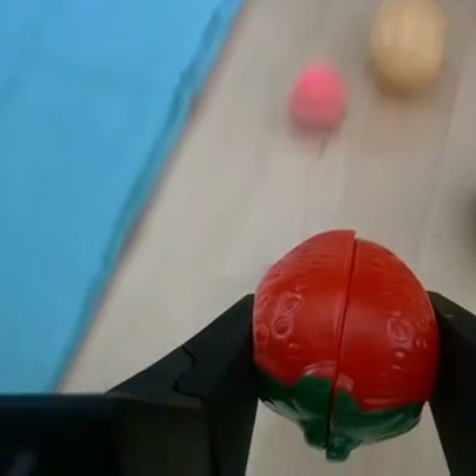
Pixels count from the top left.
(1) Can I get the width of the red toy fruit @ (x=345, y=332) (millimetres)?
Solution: 41
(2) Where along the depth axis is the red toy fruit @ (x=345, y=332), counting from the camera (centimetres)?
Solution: 7.6
